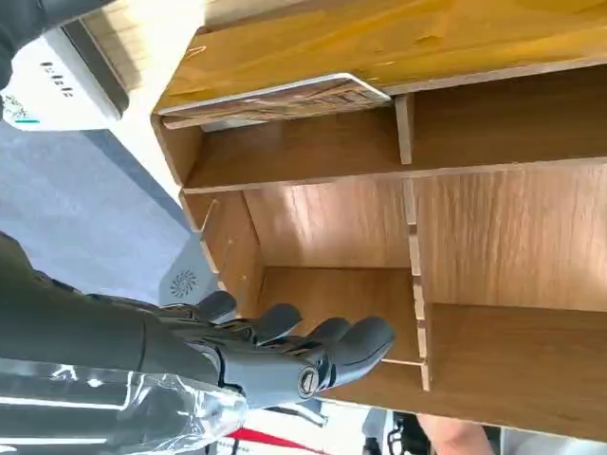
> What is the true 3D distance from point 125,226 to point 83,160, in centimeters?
55.9 centimeters
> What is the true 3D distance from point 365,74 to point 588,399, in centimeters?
17.4 centimeters
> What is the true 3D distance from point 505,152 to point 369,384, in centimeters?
14.1 centimeters
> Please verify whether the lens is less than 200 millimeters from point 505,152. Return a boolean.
True
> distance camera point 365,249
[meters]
0.230 meters
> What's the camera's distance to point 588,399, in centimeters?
19.2 centimeters
